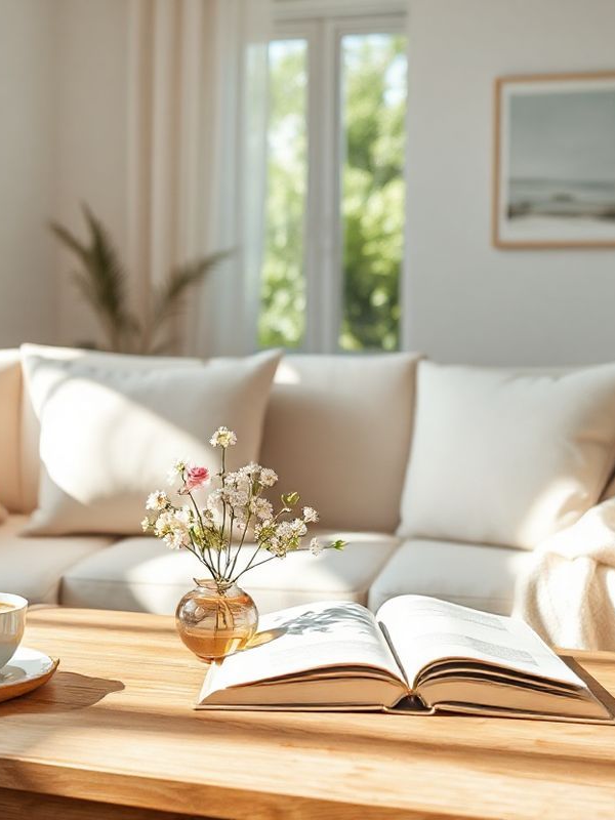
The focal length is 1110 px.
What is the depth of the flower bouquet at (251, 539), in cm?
149.6
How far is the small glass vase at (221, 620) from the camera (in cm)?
147.9
